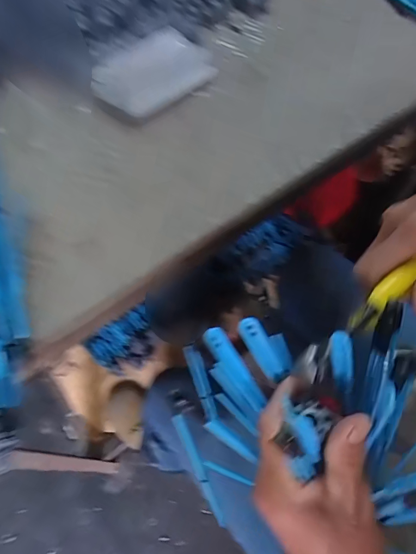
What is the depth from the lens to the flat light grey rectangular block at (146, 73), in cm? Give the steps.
Opposite edges: (103, 101), (199, 45)
True span parallel to the image plane ≈ 12.4 cm
Span in pixels = sqrt((199 - 103)^2 + (101 - 45)^2) = 111 px
Focal length ≈ 380 px
Depth = focal length * true span / span in pixels = 380 * 12.4 / 111 = 42.5 cm
